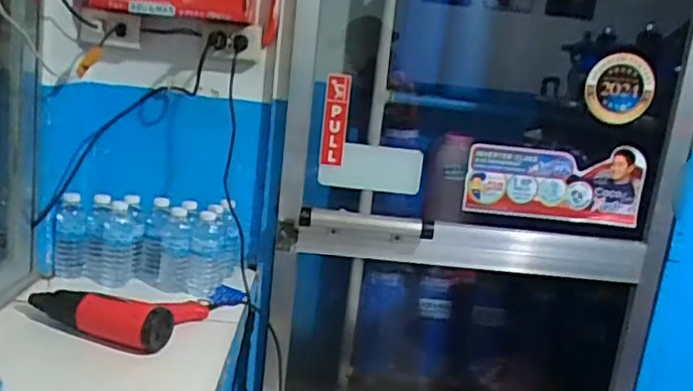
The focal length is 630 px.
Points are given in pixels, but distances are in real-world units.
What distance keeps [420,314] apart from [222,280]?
1.278 meters

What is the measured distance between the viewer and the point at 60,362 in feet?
3.407

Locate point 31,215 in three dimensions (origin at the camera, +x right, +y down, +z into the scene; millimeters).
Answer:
(-630, 39, 1269)

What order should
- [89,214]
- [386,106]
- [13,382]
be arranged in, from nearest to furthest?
[13,382], [89,214], [386,106]

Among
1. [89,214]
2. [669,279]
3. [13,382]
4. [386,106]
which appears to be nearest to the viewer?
[13,382]

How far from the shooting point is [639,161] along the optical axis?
4.722 ft

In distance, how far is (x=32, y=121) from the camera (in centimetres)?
123.7

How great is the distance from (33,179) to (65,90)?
7.47 inches

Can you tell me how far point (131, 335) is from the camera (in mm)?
1026

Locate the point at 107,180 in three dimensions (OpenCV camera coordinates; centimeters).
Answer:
(-52.1, -3.2, 138.2)

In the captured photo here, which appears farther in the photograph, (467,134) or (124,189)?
(467,134)

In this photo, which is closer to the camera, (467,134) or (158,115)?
(158,115)

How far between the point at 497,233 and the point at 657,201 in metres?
0.379

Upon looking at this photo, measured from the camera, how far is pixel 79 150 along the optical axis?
4.441 ft

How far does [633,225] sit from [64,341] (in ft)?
4.002

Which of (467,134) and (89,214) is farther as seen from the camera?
(467,134)

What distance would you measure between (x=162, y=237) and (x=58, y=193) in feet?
0.775

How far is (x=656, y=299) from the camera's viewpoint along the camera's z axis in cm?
150.6

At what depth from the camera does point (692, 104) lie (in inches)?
54.65

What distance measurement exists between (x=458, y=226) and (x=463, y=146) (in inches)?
39.80

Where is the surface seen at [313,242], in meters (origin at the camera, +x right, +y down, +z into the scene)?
(-0.071, 0.102, 1.382)

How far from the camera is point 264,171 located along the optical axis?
139.4 cm

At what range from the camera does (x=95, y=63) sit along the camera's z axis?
4.373 ft
